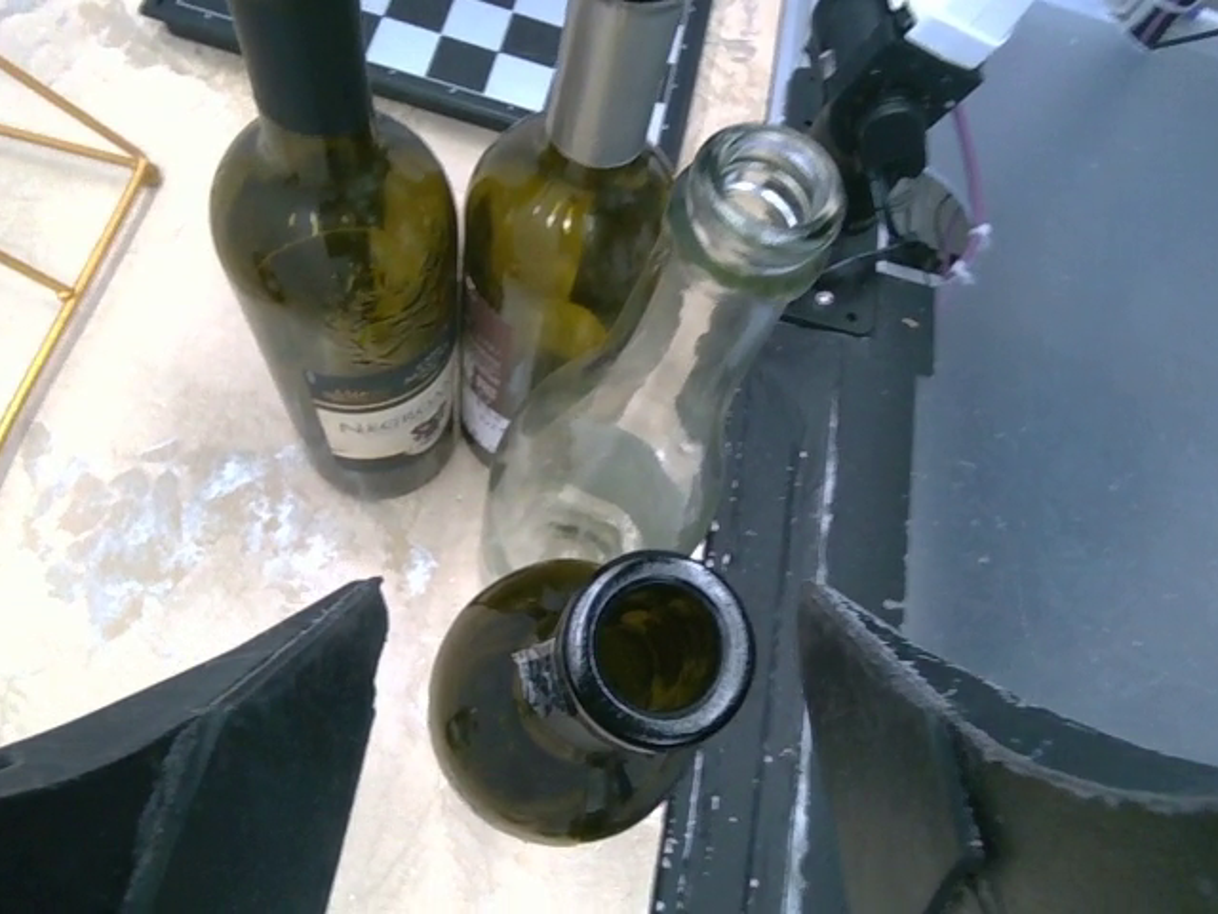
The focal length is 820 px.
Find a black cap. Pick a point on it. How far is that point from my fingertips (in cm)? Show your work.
Where the fingertips would meet: pixel (588, 598), depth ≈ 14.8 cm
Black cap: pixel (292, 48), depth ≈ 17.9 cm
Forward = object depth - fingertip depth = 17.9 - 14.8 = 3.1 cm
Right of the fingertips ≈ -6.7 cm
Down from the fingertips ≈ -11.6 cm
Straight-line distance = √(forward² + right² + down²) = √(3.1² + (-6.7)² + (-11.6)²) = 13.7 cm
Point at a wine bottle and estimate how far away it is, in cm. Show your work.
Pixel: (332, 195)
Edge pixels: (217, 252), (458, 244)
Span in pixels = √((458 - 217)² + (252 - 244)²) = 241 px
Real span ≈ 7.0 cm
Distance from the camera = focal length × real span / span in pixels = 820 × 7.0 / 241 = 23.8 cm
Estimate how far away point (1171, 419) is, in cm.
52.4
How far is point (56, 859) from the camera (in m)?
0.062
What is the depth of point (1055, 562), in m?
0.470
